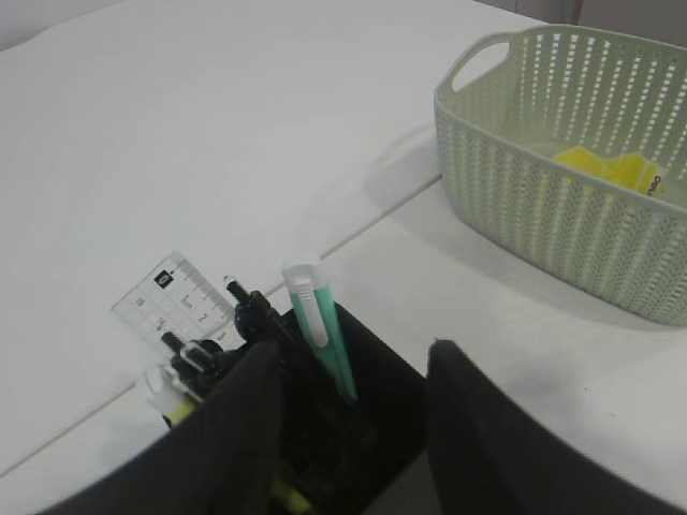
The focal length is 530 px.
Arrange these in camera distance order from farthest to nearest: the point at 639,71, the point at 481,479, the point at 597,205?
the point at 639,71 > the point at 597,205 > the point at 481,479

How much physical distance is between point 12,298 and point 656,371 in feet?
1.322

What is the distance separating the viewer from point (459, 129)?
0.311 m

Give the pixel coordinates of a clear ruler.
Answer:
[171,303]

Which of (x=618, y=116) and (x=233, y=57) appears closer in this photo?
(x=618, y=116)

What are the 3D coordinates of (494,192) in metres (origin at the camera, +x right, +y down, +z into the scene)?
(0.091, -0.028, 0.319)

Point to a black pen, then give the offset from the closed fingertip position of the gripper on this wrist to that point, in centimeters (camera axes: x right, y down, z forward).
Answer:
(249, 310), offset (-3.7, -1.0, 7.1)

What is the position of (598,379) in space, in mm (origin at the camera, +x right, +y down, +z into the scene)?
(136, 75, 286)

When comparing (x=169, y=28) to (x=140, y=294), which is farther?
(x=169, y=28)

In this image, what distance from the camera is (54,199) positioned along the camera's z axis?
1.445 feet

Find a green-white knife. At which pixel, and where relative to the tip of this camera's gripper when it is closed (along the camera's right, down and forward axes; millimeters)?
[321, 327], offset (-11, -2, 81)

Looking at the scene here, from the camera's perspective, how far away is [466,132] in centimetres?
30.7

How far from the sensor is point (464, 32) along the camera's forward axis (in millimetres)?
588

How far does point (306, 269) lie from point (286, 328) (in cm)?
2.4

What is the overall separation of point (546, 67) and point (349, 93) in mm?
190

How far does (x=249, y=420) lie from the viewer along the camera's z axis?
0.089 metres

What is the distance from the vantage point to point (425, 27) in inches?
23.91

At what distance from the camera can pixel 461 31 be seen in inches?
23.25

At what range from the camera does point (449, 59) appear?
54.8cm

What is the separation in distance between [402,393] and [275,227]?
0.221 meters
